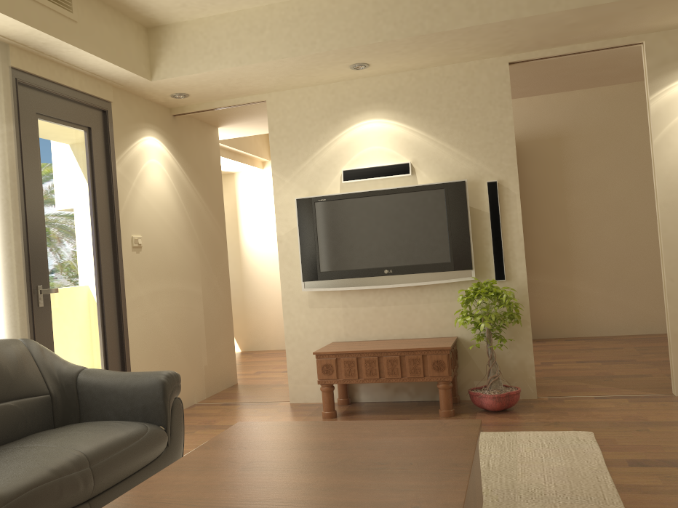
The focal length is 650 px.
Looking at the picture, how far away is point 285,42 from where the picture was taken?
4.52m

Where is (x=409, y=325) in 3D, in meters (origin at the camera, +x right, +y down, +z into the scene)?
(0.56, 0.56, 5.10)

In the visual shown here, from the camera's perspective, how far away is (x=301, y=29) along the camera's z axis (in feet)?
14.7

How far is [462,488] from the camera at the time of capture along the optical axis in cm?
183

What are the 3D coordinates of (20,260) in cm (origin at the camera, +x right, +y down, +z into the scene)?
(-187, 4, 377)

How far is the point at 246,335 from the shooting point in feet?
29.5

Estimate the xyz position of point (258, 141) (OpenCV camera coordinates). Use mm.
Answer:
(-1062, -1490, 8508)

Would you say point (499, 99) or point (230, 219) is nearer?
point (499, 99)

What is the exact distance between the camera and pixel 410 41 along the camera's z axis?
4.39m

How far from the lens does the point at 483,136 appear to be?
194 inches

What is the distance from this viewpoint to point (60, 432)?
117 inches

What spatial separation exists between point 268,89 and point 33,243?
2271mm

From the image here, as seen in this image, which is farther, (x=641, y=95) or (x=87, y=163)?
(x=641, y=95)

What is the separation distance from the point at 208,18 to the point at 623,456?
154 inches

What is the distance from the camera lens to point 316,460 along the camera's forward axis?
219 cm

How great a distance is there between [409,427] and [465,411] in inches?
89.2

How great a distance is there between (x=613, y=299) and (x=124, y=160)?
5.80 meters

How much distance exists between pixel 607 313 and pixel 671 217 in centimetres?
340

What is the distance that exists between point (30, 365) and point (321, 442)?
5.74 ft

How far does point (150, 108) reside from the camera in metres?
5.32

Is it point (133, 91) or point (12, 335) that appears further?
point (133, 91)

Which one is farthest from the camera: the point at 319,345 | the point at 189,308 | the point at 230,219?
the point at 230,219

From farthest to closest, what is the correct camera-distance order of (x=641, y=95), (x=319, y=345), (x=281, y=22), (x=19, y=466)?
(x=641, y=95) > (x=319, y=345) > (x=281, y=22) > (x=19, y=466)
